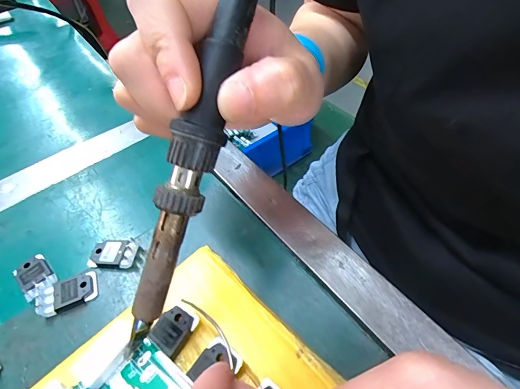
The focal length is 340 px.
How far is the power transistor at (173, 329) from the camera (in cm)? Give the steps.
Edge pixels: (189, 308), (159, 350)
Actual size ≈ 2.2 cm
Size in pixels = √((189 − 159)² + (350 − 308)²) = 52 px
Depth = focal length × actual size / size in pixels = 340 × 2.2 / 52 = 14.4 cm
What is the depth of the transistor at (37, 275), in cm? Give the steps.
Edge pixels: (20, 287), (51, 266)
Actual size ≈ 2.1 cm
Size in pixels = √((51 − 20)² + (287 − 266)²) = 37 px
Depth = focal length × actual size / size in pixels = 340 × 2.1 / 37 = 19.3 cm
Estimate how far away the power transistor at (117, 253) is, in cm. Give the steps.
Edge pixels: (91, 251), (138, 256)
Actual size ≈ 2.7 cm
Size in pixels = √((138 − 91)² + (256 − 251)²) = 47 px
Depth = focal length × actual size / size in pixels = 340 × 2.7 / 47 = 19.5 cm
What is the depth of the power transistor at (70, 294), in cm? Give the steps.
Edge pixels: (33, 304), (98, 286)
Actual size ≈ 3.5 cm
Size in pixels = √((98 − 33)² + (304 − 286)²) = 67 px
Depth = focal length × actual size / size in pixels = 340 × 3.5 / 67 = 17.8 cm
